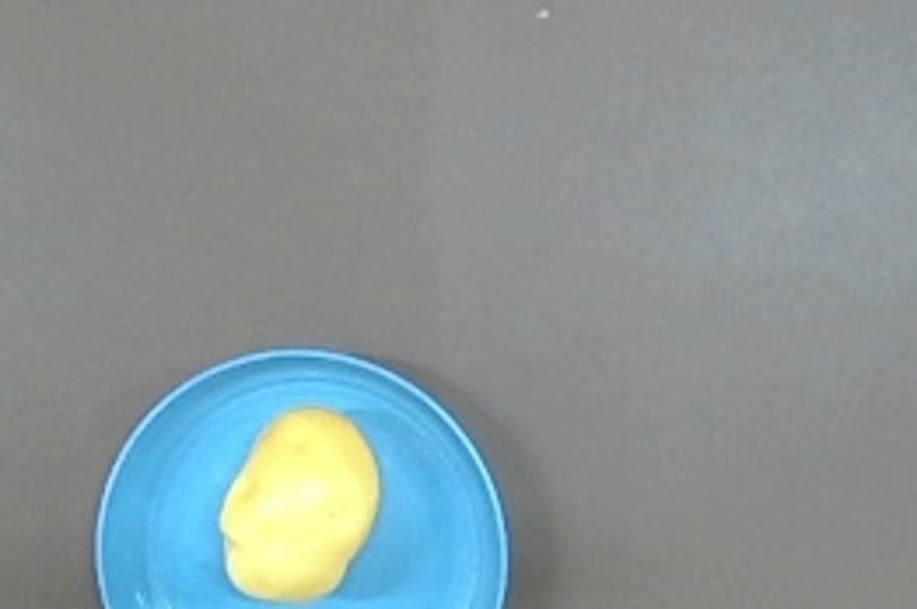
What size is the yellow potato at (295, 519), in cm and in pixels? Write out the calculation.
Real span ≈ 9.3 cm
Edges: (256, 598), (347, 416)
Span in the image = √((347 - 256)² + (598 - 416)²) = 203 px
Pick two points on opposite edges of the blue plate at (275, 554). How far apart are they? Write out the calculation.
Real span ≈ 19.6 cm
Edges: (99, 554), (505, 554)
Span in the image = 505 - 99 = 406 px
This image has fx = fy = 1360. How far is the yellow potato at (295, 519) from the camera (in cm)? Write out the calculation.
Depth = focal length × real span / span in the image = 1360 × 9.3 / 203 = 62.3 cm
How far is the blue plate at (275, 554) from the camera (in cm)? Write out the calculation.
Depth = focal length × real span / span in the image = 1360 × 19.6 / 406 = 65.7 cm
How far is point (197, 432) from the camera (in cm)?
65.5
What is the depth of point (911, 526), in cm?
66.8
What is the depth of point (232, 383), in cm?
65.1
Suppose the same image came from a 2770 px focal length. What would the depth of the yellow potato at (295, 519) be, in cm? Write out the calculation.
Depth = focal length × real span / span in the image = 2770 × 9.3 / 203 = 126.9 cm
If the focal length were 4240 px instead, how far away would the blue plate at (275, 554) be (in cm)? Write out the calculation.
Depth = focal length × real span / span in the image = 4240 × 19.6 / 406 = 204.7 cm
